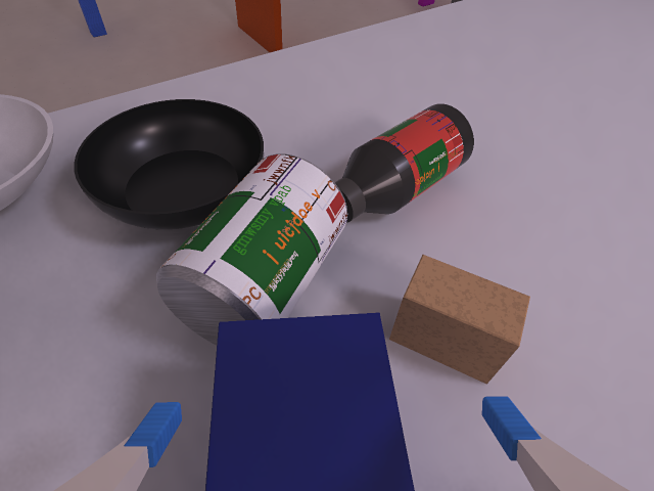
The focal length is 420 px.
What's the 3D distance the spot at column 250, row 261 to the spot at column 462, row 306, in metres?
0.115
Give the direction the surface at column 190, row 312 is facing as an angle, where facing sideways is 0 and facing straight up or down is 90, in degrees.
0
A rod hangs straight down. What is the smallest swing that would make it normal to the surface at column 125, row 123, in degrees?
80
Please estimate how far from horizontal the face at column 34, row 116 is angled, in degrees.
62
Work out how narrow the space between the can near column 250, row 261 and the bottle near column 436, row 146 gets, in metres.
0.008
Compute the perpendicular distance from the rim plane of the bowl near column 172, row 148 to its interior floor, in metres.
0.035
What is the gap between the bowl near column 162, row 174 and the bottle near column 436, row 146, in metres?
0.050
